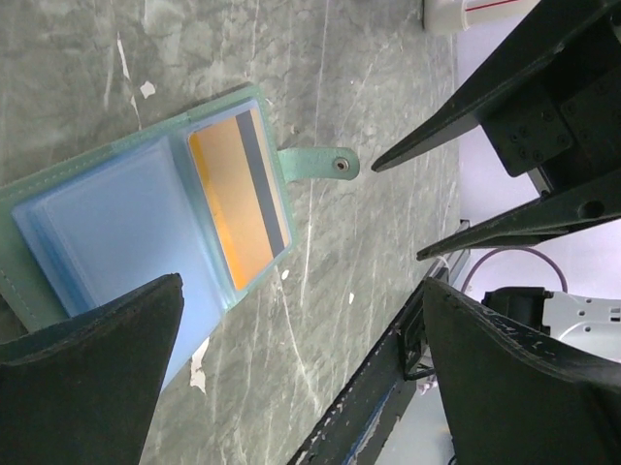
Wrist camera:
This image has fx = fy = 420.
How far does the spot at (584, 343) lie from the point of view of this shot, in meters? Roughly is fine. around 0.43 meters
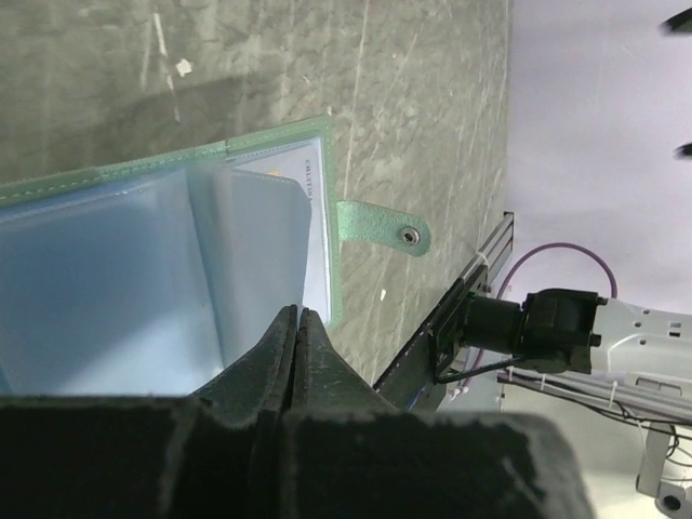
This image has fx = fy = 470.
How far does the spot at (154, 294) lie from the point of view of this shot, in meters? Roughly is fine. around 0.15 meters
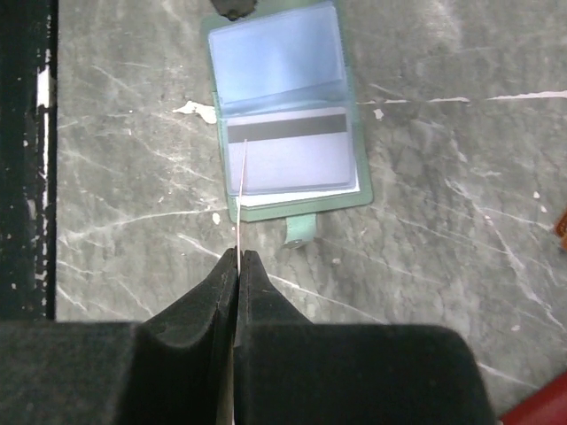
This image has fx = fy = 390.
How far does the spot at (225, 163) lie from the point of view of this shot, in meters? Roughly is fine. around 0.28 meters
